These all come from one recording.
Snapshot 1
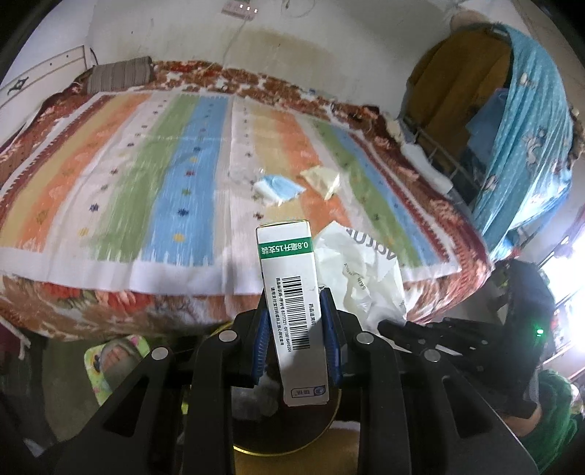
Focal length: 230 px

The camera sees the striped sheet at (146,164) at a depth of 0.40 m.
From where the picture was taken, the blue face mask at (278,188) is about 0.48 m away.
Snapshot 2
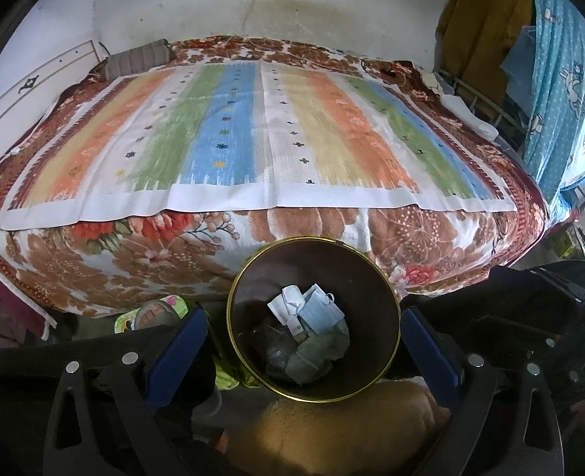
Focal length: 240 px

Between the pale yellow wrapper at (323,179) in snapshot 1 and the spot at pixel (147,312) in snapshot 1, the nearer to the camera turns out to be the spot at pixel (147,312) in snapshot 1.
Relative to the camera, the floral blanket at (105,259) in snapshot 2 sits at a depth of 0.33 m.
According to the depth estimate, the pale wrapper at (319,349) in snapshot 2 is 0.42 m from the camera.
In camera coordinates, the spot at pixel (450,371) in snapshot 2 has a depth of 0.06 m.
